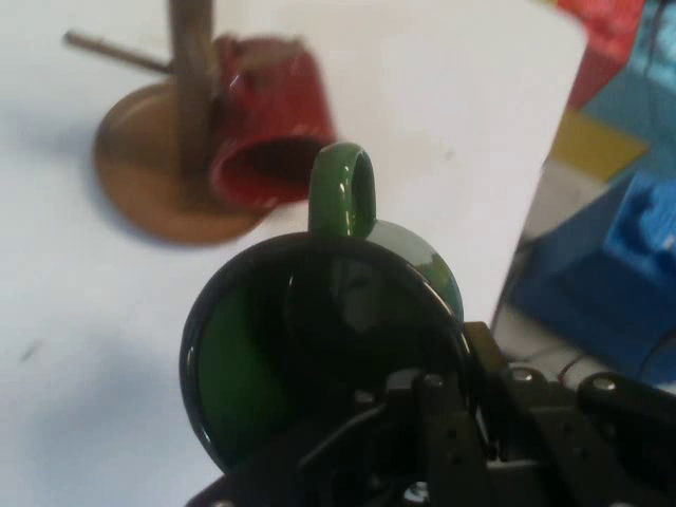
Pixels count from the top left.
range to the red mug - 40 centimeters
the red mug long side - 12 centimeters
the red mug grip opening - 7 centimeters
